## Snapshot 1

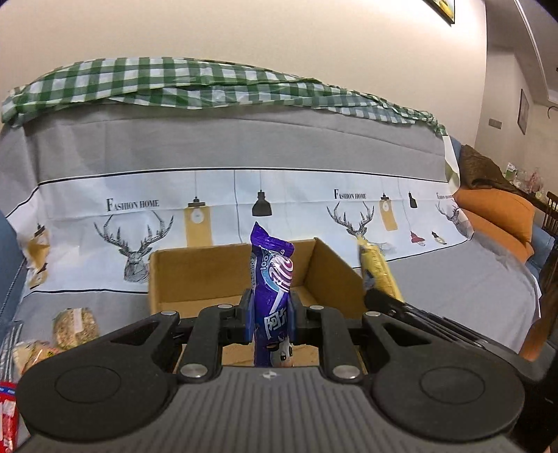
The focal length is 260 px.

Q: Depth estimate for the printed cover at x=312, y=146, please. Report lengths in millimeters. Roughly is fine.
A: 702
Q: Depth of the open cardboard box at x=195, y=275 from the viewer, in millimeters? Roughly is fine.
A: 381
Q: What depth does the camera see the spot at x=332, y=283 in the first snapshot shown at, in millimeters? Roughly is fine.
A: 416
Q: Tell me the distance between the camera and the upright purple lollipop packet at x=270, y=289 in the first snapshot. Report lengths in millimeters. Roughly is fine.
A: 137
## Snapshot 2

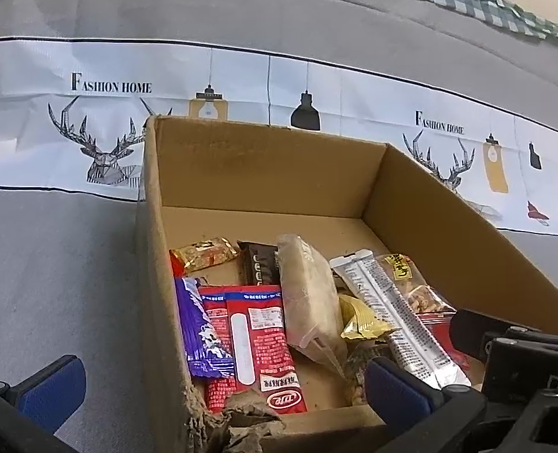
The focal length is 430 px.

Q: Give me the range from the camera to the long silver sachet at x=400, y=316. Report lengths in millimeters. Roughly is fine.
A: 304
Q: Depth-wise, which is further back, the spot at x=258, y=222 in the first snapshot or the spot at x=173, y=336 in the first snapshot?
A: spot at x=258, y=222 in the first snapshot
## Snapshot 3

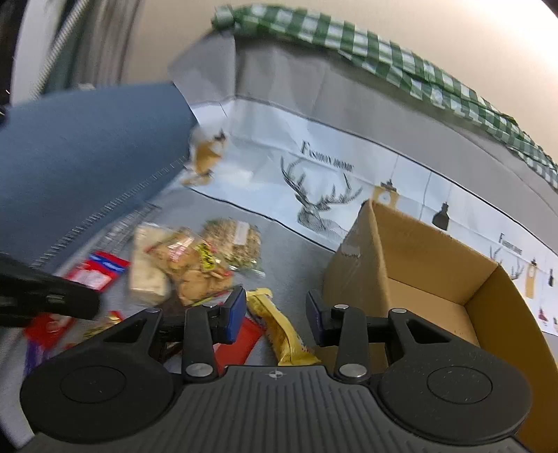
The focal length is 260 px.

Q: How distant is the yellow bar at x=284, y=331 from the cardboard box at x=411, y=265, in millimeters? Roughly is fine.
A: 236
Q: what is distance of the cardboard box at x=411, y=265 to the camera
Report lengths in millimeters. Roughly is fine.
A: 356
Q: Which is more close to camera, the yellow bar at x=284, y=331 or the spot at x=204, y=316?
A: spot at x=204, y=316
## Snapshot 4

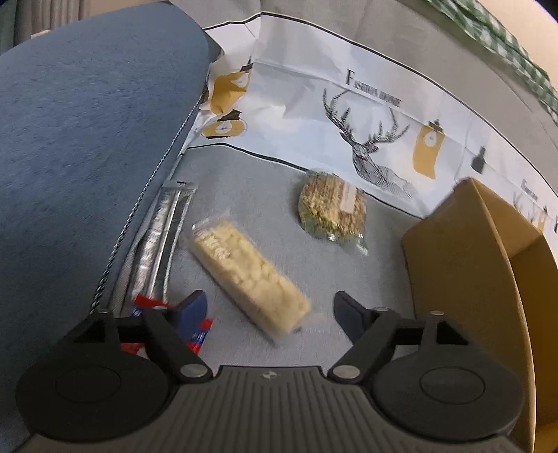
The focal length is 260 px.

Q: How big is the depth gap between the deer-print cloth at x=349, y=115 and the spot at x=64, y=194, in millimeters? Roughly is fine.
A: 322
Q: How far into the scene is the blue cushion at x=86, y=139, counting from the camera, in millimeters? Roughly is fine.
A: 106
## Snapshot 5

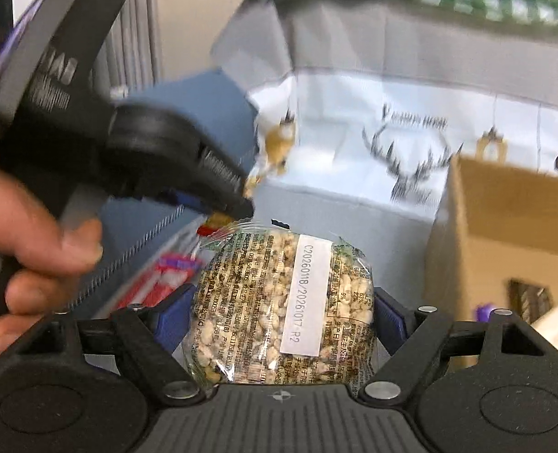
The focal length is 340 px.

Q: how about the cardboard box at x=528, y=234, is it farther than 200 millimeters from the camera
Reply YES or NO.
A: YES.
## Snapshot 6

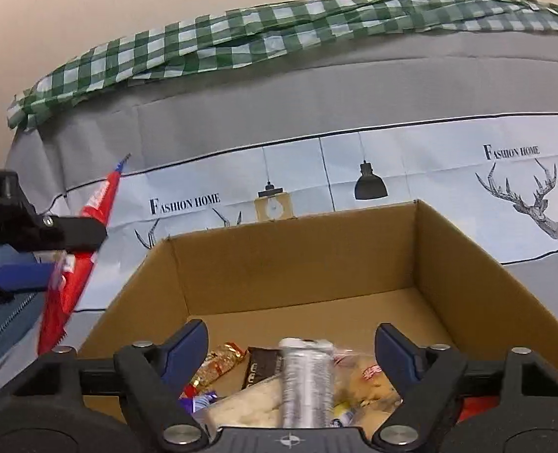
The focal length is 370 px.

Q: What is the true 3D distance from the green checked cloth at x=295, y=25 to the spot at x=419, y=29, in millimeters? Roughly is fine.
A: 238
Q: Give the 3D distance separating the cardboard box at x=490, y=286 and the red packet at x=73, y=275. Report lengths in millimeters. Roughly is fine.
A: 270
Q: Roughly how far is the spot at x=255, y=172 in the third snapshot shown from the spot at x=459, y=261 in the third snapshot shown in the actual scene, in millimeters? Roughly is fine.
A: 442
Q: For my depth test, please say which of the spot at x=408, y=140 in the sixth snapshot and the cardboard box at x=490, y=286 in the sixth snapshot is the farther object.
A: spot at x=408, y=140 in the sixth snapshot
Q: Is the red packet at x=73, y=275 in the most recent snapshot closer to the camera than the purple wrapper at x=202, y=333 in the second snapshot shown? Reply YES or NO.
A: YES.
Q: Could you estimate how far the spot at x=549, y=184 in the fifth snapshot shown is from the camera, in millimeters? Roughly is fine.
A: 308
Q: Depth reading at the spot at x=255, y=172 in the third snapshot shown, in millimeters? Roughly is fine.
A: 563
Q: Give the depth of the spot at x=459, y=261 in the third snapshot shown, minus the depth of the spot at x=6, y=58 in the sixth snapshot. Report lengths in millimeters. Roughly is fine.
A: -393
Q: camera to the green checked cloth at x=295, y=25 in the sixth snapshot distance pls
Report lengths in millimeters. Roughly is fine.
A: 603
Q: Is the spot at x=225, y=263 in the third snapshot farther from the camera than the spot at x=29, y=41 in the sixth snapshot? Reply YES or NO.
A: NO.
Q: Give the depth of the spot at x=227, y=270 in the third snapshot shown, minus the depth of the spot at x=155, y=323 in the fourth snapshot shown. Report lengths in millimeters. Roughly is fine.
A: 207
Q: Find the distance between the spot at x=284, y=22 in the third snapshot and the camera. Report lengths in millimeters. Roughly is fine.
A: 444
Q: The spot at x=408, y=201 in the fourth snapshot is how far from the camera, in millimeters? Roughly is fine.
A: 372
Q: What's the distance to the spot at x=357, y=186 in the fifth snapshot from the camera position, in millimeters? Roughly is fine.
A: 552
